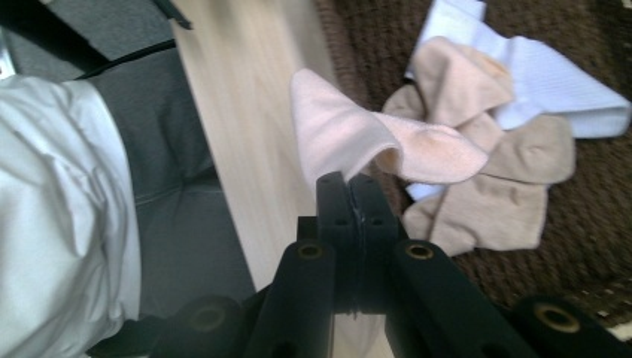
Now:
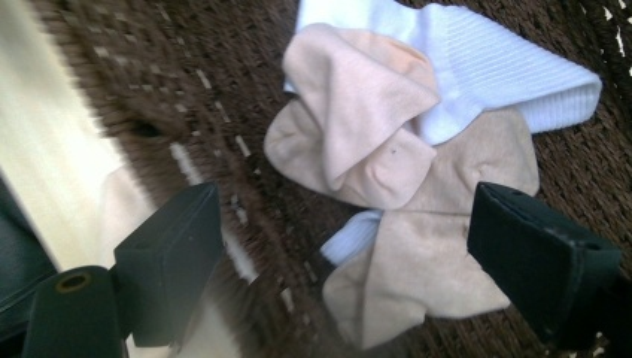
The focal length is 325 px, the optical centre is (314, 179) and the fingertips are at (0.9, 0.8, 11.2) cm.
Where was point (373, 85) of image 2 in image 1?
[473, 80]
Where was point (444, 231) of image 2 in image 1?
[498, 190]
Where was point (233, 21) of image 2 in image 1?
[376, 25]
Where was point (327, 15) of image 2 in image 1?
[445, 32]
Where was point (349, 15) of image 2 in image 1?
[459, 35]
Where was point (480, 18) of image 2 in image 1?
[552, 51]
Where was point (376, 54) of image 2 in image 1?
[476, 62]
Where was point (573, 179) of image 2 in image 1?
[598, 177]
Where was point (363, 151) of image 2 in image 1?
[459, 120]
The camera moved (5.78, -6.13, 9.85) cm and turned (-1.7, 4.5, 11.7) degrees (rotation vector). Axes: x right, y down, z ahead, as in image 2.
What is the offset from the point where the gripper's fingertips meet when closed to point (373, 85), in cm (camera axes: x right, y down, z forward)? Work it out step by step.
Same point in image 1: (473, 80)
Lens distortion: small
With the camera's turn undone = (473, 80) rotated by (1.7, -4.5, -11.7) degrees = (421, 46)
Parallax in x = 421 - 373 = 48 px
Pixels from centre = 421 - 314 = 107 px
Depth = (focal length × move right - pixels from centre × move ahead) / parallax = (325 × 5.78 - 107 × 9.85) / 48 = (1878.5 - 1053.95) / 48 = 824.55 / 48 = 17.2 cm
Right of the camera = (x - centre x) × depth / focal length = (373 - 314) × 17.2 / 325 = 3.1 cm
Down from the camera = (y - centre y) × depth / focal length = (85 - 179) × 17.2 / 325 = -5.0 cm
Offset = (right, down, depth) - fingertips = (3.1, -5.0, 17.2) - (0.9, 0.8, 11.2) = (2.2, -5.8, 6.0) cm
Between the fingers? no
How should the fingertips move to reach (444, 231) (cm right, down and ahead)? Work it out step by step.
Same point in image 1: (498, 190)
Lens distortion: small
With the camera's turn undone = (498, 190) rotated by (1.7, -4.5, -11.7) degrees = (464, 147)
Parallax in y = 147 - 231 = -84 px
Pixels from centre = 147 - 179 = -32 px
Depth = (focal length × move down - pixels from centre × move ahead) / parallax = (325 × (-6.13) - (-32) × 9.85) / (-84) = (-1992.25 - (-315.2)) / (-84) = -1677.05 / (-84) = 20.0 cm
Right of the camera = (x - centre x) × depth / focal length = (444 - 314) × 20.0 / 325 = 8.0 cm
Down from the camera = (y - centre y) × depth / focal length = (231 - 179) × 20.0 / 325 = 3.2 cm
Offset = (right, down, depth) - fingertips = (8.0, 3.2, 20.0) - (0.9, 0.8, 11.2) = (7.1, 2.4, 8.8) cm
Between the fingers? no
